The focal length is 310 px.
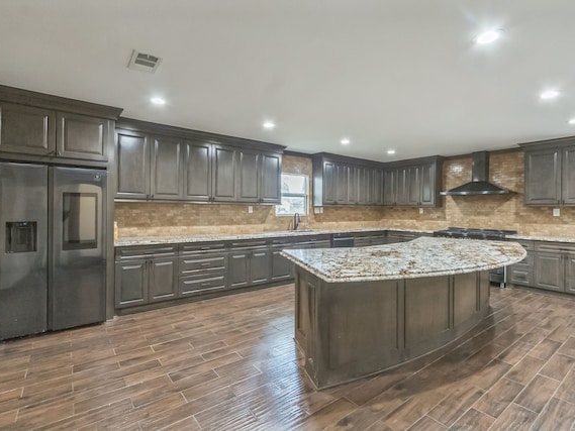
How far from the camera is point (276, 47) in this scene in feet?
7.34

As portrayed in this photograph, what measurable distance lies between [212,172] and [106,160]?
1470 millimetres

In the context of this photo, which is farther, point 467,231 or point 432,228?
point 432,228

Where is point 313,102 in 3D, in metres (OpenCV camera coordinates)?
(0.29, -1.23, 3.35)

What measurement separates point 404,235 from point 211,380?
5.43m

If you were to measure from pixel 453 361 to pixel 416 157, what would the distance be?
4.97 meters

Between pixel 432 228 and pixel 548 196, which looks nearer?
pixel 548 196

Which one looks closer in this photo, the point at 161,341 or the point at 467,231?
the point at 161,341

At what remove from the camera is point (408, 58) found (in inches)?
91.3

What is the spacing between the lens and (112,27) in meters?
2.06

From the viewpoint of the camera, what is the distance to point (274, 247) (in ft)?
16.9

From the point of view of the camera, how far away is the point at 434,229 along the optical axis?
671 centimetres

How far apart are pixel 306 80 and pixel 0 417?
327 cm

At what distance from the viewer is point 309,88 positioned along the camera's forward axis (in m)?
2.96

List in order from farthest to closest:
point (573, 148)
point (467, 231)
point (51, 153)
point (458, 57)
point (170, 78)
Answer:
point (467, 231) > point (573, 148) > point (51, 153) > point (170, 78) > point (458, 57)

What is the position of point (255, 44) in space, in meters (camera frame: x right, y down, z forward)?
(-0.23, -1.21, 2.20)

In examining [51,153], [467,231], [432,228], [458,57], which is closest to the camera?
[458,57]

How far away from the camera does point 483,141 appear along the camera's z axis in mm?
5006

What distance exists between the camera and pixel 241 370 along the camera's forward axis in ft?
8.27

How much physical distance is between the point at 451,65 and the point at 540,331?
2.95 m

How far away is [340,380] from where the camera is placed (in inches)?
89.9

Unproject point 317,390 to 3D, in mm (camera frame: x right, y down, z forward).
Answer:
(222, 1261, 2215)

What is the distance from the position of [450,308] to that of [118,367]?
2.97m
